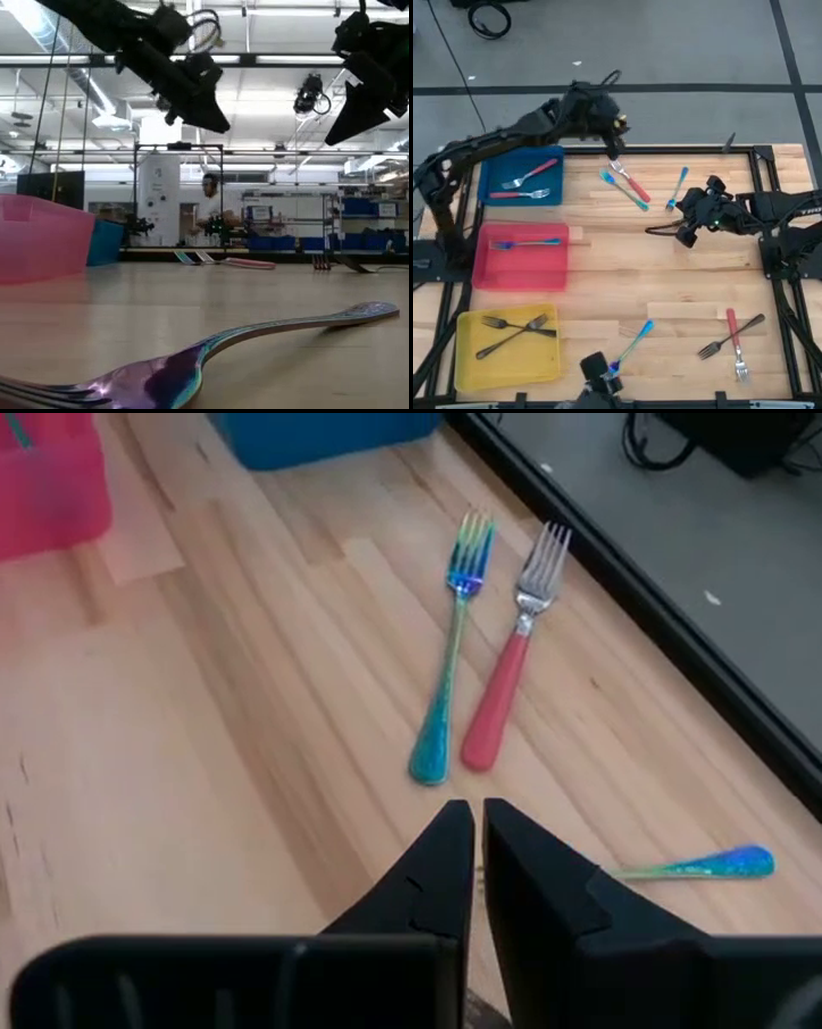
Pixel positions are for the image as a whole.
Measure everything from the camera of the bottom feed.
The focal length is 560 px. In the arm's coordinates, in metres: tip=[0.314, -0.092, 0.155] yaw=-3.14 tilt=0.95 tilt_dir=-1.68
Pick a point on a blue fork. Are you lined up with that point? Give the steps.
Blue fork: at (449, 677)
Spot straight below the gripper: (393, 965)
Error right in the picture ~ 0.026 m
Error up in the picture ~ 0.159 m
Picture right, in the arm's axes = (cos(yaw), sin(yaw)) = (cos(-3.14), sin(-3.14)) = (-1.000, -0.002)
Picture up, in the arm's axes = (-sin(yaw), cos(yaw)) = (0.002, -1.000)
Move = error right * picture right + error up * picture up = 0.026 * (-1.000, -0.002) + 0.159 * (0.002, -1.000) = (-0.026, -0.159) m
Goal = tip + move = (0.314, -0.092) + (-0.026, -0.159) = (0.288, -0.251) m
Length of the move = sqrt((-0.026)**2 + (-0.159)**2) = 0.161 m
Lined up (within 0.02 m)? 0.161 >= 0.02, so no
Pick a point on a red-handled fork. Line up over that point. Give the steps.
Red-handled fork: at (502, 670)
Spot straight below the gripper: (393, 965)
Error right in the picture ~ 0.058 m
Error up in the picture ~ 0.167 m
Picture right, in the arm's axes = (cos(yaw), sin(yaw)) = (cos(-3.14), sin(-3.14)) = (-1.000, -0.002)
Picture up, in the arm's axes = (-sin(yaw), cos(yaw)) = (0.002, -1.000)
Move = error right * picture right + error up * picture up = 0.058 * (-1.000, -0.002) + 0.167 * (0.002, -1.000) = (-0.058, -0.167) m
Goal = tip + move = (0.314, -0.092) + (-0.058, -0.167) = (0.256, -0.259) m
Length of the move = sqrt((-0.058)**2 + (-0.167)**2) = 0.177 m
Lined up to begin with (within 0.02 m)? 0.177 >= 0.02, so no
